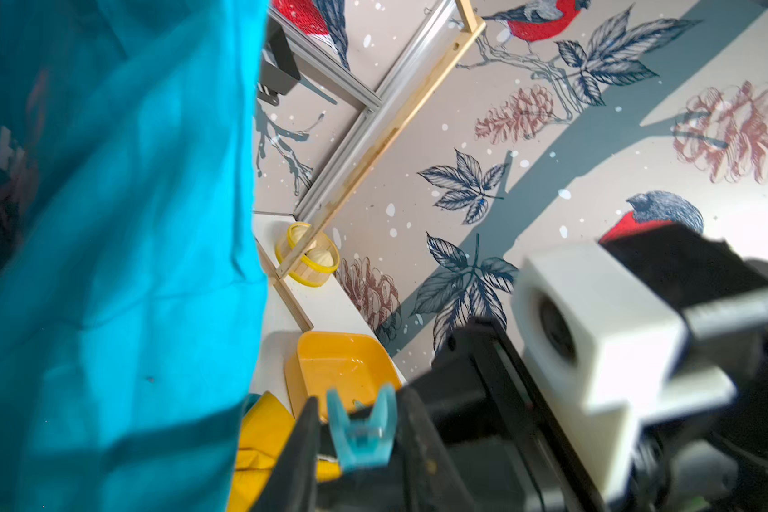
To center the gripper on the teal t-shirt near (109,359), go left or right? Left.
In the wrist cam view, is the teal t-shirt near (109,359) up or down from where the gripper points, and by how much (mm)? Up: 28 mm.
